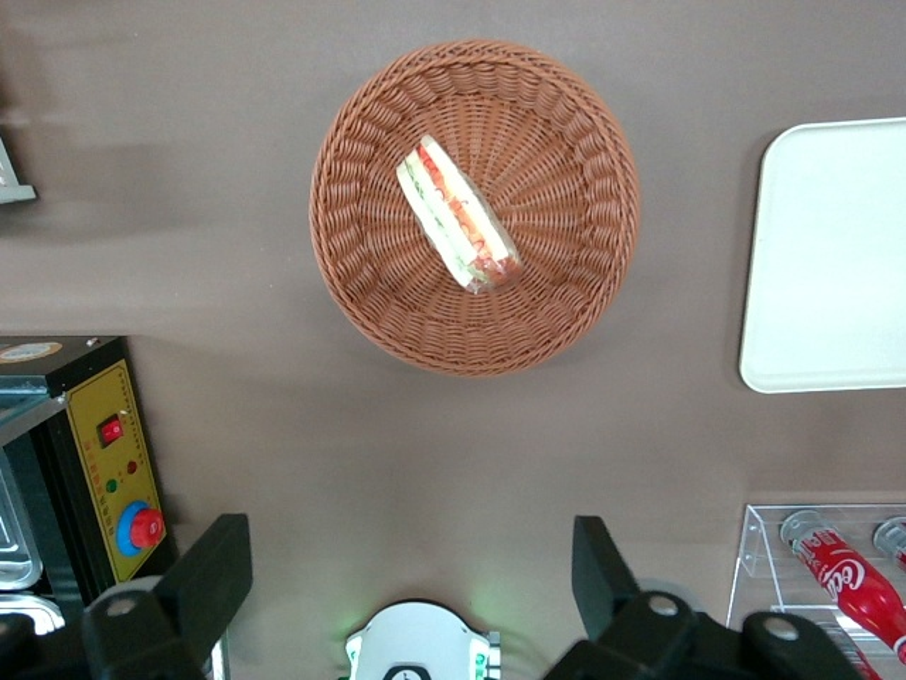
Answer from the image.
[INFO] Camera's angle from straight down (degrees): 19
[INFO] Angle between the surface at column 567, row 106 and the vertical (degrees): 24
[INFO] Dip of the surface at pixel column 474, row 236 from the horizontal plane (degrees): 40
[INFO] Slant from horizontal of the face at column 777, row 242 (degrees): 1
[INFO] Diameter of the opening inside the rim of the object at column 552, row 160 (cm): 27.4
